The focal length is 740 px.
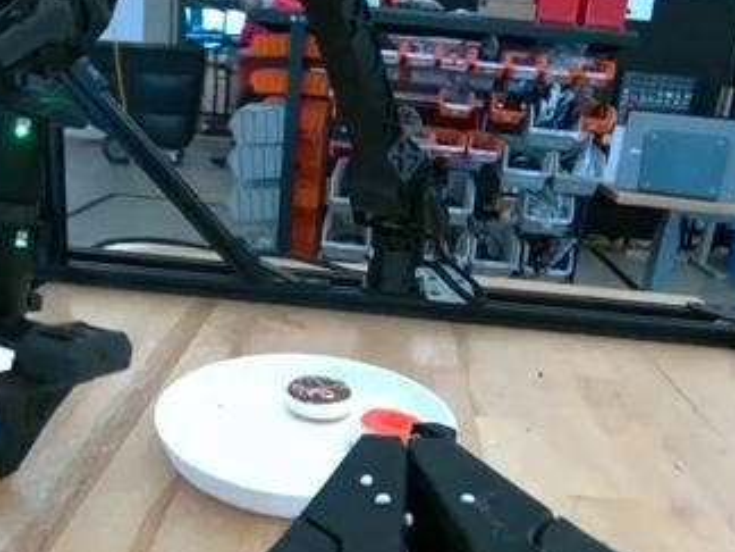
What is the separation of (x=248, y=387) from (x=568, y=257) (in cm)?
201.3

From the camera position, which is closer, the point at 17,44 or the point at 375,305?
the point at 17,44

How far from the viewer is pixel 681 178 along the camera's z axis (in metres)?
2.187

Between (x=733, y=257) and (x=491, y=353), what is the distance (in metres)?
3.147

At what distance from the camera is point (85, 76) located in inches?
27.12

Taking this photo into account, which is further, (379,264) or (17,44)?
(379,264)

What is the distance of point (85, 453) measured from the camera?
17.10 inches

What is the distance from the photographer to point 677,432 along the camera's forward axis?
0.552m

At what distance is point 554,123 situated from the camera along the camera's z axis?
2.296 m

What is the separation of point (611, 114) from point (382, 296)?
5.824 ft

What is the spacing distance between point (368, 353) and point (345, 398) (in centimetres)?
13.5

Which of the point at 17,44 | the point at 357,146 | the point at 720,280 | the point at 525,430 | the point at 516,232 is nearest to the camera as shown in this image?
the point at 17,44

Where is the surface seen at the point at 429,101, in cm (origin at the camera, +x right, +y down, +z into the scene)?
(18.7, -53.1, 230.7)

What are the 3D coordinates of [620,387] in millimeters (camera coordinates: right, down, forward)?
(212, 94, 625)

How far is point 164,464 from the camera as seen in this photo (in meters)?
0.432

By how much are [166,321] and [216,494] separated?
0.304 meters

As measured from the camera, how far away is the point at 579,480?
469 mm

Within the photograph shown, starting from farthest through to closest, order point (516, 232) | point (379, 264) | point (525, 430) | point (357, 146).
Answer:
point (516, 232) > point (379, 264) > point (357, 146) > point (525, 430)

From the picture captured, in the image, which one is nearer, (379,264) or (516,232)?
(379,264)

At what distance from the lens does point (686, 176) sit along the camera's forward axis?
7.163ft

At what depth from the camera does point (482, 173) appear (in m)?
2.353

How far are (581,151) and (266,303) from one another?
178.5 centimetres

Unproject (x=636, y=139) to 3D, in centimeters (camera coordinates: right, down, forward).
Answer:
(76.8, -38.7, 218.1)
